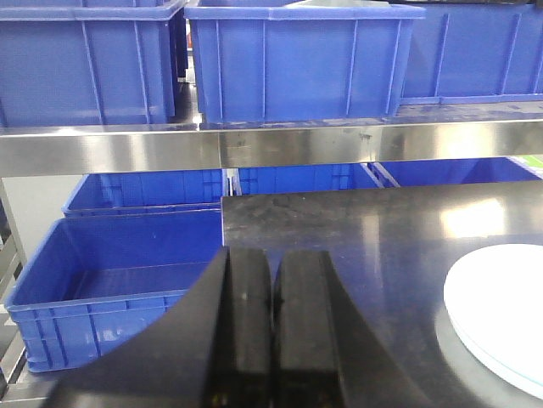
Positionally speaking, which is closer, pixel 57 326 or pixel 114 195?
pixel 57 326

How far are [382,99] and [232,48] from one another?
24.8 cm

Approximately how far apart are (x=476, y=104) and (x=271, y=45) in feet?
1.308

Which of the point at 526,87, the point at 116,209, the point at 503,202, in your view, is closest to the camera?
the point at 503,202

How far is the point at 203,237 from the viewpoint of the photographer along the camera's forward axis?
3.734ft

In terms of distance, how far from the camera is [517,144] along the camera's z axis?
2.113 feet

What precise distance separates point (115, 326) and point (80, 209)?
1.294 ft

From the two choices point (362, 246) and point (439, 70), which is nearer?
point (362, 246)

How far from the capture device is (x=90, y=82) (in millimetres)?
587

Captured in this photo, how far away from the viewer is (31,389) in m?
0.801

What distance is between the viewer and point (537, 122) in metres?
0.633

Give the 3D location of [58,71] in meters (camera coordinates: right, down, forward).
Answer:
(-0.274, -0.156, 0.574)

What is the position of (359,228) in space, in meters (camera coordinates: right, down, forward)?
(0.128, 0.055, 0.542)

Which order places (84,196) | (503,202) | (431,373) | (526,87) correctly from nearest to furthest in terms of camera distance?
1. (431,373)
2. (503,202)
3. (526,87)
4. (84,196)

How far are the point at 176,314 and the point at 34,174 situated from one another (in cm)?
58.1

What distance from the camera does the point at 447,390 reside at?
328 millimetres

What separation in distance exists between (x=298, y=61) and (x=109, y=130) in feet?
0.944

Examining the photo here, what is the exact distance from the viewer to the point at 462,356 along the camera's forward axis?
357 mm

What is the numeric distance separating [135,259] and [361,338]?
112.9 centimetres

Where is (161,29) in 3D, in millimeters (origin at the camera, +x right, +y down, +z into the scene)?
(-133, -212, 568)

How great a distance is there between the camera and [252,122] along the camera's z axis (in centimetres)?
63.2

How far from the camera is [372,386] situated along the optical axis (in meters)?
0.066
